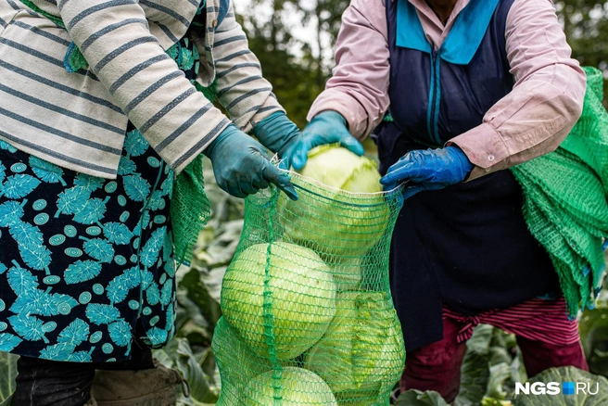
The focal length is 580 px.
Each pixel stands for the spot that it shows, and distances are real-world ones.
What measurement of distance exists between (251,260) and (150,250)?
0.38m

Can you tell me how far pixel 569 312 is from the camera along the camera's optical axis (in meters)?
2.15

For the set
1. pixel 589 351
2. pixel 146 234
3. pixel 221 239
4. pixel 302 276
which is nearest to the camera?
pixel 302 276

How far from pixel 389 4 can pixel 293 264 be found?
1.07m

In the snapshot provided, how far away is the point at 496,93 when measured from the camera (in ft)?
6.23

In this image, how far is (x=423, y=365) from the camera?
2264 millimetres

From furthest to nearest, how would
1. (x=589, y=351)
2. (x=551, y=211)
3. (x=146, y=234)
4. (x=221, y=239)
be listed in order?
(x=221, y=239), (x=589, y=351), (x=551, y=211), (x=146, y=234)

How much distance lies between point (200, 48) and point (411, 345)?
4.21 ft

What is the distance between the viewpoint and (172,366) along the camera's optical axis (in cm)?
270

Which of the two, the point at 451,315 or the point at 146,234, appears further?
the point at 451,315

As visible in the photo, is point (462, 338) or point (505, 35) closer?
point (505, 35)

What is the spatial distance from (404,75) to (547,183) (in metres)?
0.62

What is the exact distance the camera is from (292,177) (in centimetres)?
143

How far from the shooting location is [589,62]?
13664mm

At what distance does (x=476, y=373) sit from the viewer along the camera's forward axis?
8.89 feet

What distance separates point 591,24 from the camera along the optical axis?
1430 cm

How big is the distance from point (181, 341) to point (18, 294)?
49.2 inches

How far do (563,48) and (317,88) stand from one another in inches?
416

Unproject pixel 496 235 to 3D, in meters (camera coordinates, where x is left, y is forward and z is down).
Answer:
(-0.70, 2.12, 0.12)

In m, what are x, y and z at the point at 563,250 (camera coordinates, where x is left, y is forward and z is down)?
(-0.90, 2.02, 0.17)

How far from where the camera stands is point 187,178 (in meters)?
1.80

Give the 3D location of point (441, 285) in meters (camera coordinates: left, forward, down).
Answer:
(-0.52, 2.18, 0.31)

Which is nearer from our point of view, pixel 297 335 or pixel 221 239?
pixel 297 335
